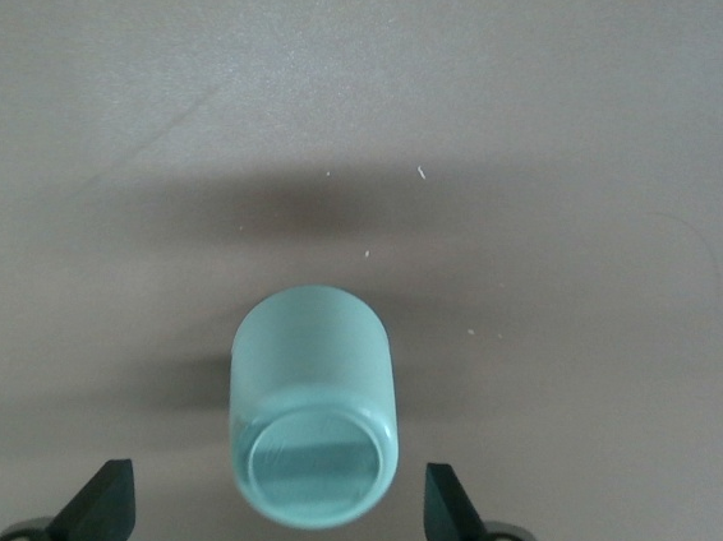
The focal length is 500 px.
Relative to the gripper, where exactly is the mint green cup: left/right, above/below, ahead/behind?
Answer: Right 9 millimeters, then up 26 millimeters, then back 11 millimeters.
